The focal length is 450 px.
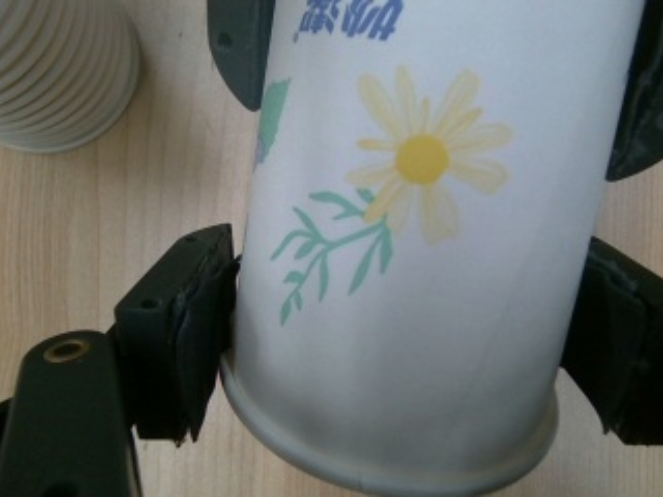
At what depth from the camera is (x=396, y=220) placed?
0.175ft

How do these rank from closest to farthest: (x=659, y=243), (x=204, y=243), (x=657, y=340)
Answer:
(x=657, y=340), (x=204, y=243), (x=659, y=243)

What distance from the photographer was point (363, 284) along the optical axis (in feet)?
0.181

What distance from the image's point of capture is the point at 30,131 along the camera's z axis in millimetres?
154

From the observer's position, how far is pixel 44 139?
162mm

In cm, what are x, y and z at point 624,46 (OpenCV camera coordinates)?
(3.6, -2.4, 5.4)

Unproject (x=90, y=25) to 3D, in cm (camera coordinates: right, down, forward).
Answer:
(-7.6, -7.0, 14.2)

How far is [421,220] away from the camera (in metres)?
0.053

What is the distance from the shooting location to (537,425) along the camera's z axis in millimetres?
69

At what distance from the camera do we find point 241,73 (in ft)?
0.256

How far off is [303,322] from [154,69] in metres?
0.156

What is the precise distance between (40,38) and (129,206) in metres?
0.064

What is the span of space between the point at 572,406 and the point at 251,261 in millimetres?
156

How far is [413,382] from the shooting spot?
0.186 ft

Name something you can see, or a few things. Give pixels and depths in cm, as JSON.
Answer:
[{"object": "cup", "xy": [407, 257], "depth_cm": 5.4}]

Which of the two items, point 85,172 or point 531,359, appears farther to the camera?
point 85,172

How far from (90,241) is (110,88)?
0.058 metres

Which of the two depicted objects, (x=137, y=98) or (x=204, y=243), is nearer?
(x=204, y=243)
